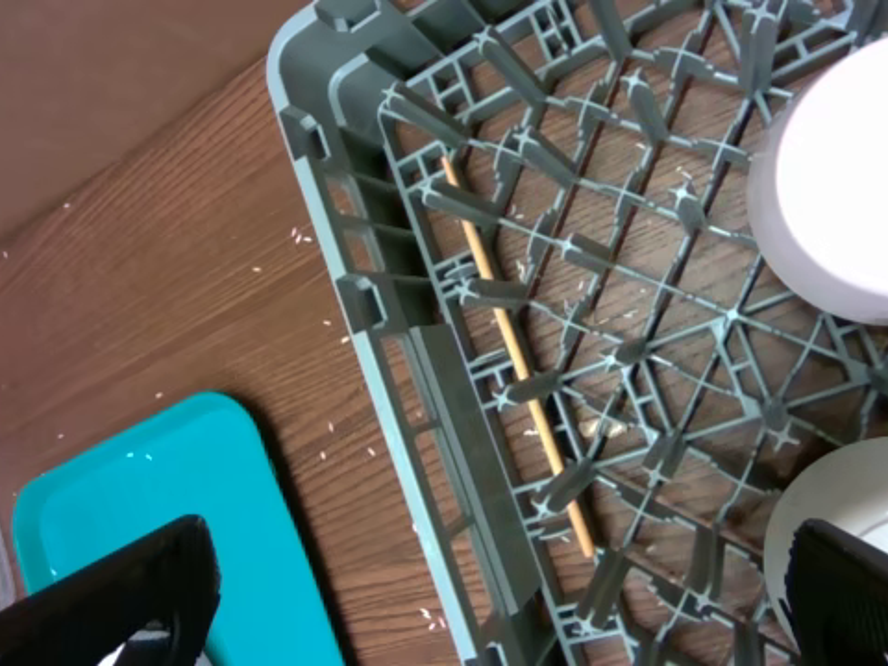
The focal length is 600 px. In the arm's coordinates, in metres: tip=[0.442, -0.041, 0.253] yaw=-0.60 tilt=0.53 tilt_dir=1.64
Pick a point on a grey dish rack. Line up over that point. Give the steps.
Grey dish rack: pixel (539, 89)
Spot straight below the gripper: (658, 389)
Offset right in the image ≈ -0.066 m
Offset up in the image ≈ 0.167 m
Image right, in the arm's axes = (cos(yaw), sin(yaw)) = (cos(-0.60), sin(-0.60)) = (0.825, -0.565)
Image up, in the arm's axes = (-sin(yaw), cos(yaw)) = (0.565, 0.825)
Move = offset right × image right + offset up × image up = -0.066 × (0.825, -0.565) + 0.167 × (0.565, 0.825) = (0.040, 0.175) m
Goal = tip + move = (0.442, -0.041) + (0.040, 0.175) = (0.482, 0.134) m
Distance to move = √(0.040² + 0.175²) = 0.180 m
Lined up before moving (within 0.02 m)? 0.180 ≥ 0.02, so no
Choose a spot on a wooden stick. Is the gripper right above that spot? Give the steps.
Wooden stick: pixel (450, 169)
Spot straight below the gripper: (658, 389)
Offset right in the image ≈ -0.119 m
Offset up in the image ≈ 0.127 m
Image right, in the arm's axes = (cos(yaw), sin(yaw)) = (cos(-0.60), sin(-0.60)) = (0.825, -0.565)
Image up, in the arm's axes = (-sin(yaw), cos(yaw)) = (0.565, 0.825)
Move = offset right × image right + offset up × image up = -0.119 × (0.825, -0.565) + 0.127 × (0.565, 0.825) = (-0.026, 0.172) m
Goal = tip + move = (0.442, -0.041) + (-0.026, 0.172) = (0.416, 0.131) m
Distance to move = √((-0.026)² + 0.172²) = 0.174 m
Lined up (within 0.02 m)? 0.174 ≥ 0.02, so no
